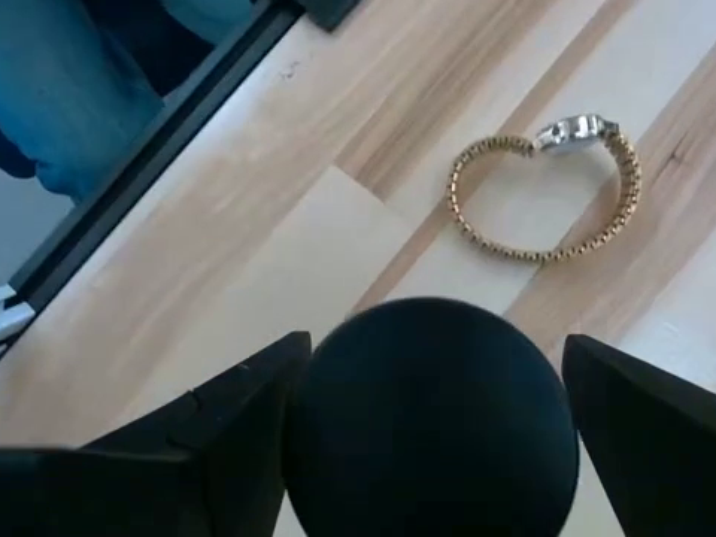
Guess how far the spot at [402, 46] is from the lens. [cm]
Looks like 19.7 cm.
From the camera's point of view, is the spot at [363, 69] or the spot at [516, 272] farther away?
The spot at [363, 69] is the more distant one.
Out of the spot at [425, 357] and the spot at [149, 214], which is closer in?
The spot at [425, 357].
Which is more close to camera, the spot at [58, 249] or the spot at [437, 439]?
That's the spot at [437, 439].
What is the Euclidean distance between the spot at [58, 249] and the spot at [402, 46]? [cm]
Looks like 16.4 cm.
